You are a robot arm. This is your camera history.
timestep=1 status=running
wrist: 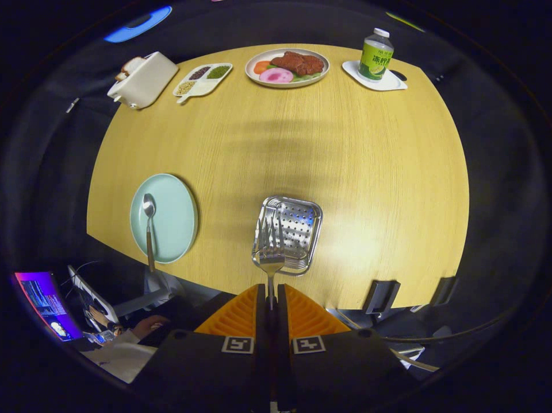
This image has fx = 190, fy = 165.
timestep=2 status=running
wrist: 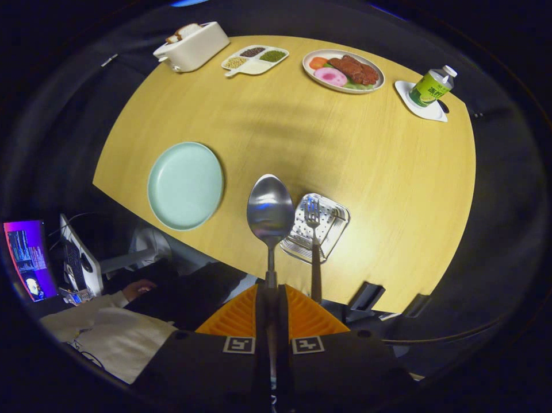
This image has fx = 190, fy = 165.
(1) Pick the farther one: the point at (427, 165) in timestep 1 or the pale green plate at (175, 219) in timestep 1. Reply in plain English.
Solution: The pale green plate at (175, 219) in timestep 1 is the farther one.
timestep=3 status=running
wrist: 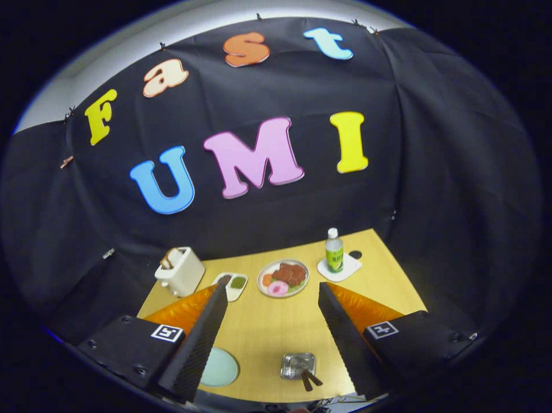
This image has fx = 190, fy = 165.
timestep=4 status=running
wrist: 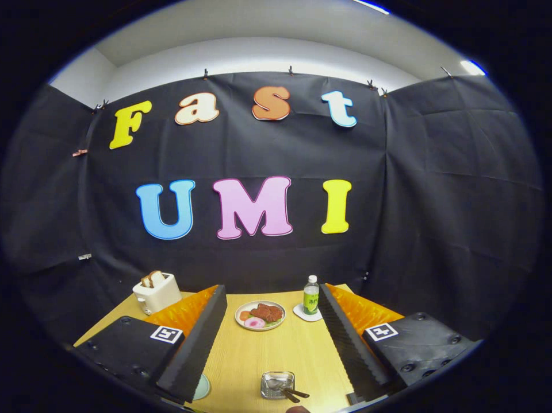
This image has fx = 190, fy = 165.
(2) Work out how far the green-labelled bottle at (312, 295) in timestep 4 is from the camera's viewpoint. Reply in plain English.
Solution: Estimated at 0.593 meters.
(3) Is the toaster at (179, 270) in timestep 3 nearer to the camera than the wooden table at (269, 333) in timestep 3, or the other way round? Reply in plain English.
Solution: The wooden table sits closer.
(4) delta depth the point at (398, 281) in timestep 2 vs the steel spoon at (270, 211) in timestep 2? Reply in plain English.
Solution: Roughly 0.177 meters.
